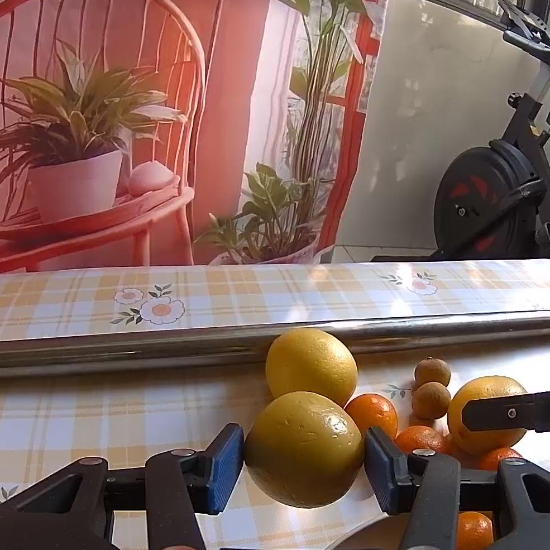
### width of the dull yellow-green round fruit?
about 40 mm

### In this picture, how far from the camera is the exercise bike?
about 1094 mm

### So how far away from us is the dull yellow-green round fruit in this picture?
about 134 mm

